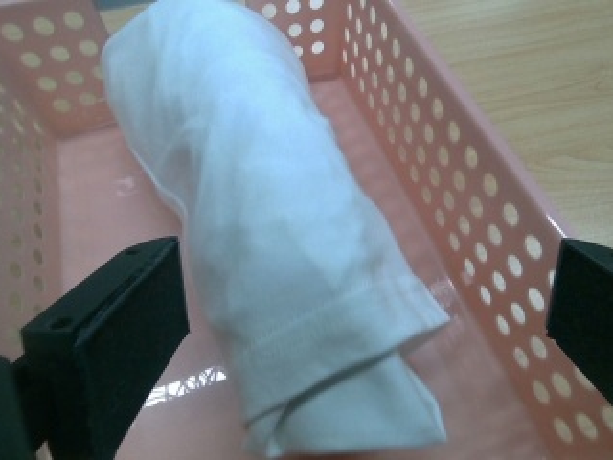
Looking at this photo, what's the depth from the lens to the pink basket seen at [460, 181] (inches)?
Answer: About 7.2 in from the camera.
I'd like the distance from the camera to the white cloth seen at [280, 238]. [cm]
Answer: Its depth is about 13.5 cm.
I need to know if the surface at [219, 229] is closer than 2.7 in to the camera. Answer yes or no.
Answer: no
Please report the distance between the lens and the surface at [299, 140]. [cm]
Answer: Approximately 15.3 cm.
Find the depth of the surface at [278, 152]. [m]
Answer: Close to 0.149 m.
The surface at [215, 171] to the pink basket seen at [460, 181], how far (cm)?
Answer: About 10.6 cm.
